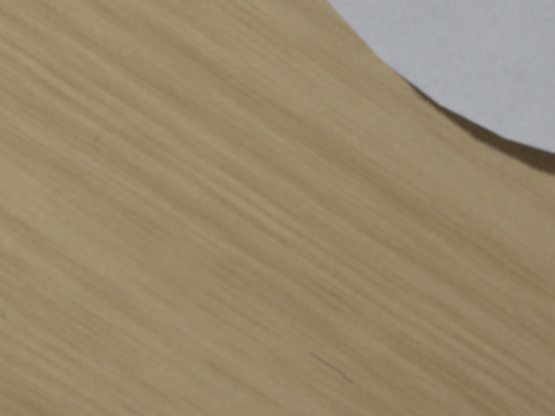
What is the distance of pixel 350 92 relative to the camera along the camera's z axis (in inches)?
9.50

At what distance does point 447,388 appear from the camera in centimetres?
26.3

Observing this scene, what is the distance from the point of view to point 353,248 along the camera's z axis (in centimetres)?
25.2

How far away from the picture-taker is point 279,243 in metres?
0.252

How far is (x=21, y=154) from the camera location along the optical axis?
246 mm

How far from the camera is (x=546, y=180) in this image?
0.811 ft

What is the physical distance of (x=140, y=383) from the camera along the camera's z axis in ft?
0.861

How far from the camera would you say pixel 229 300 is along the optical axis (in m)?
0.256
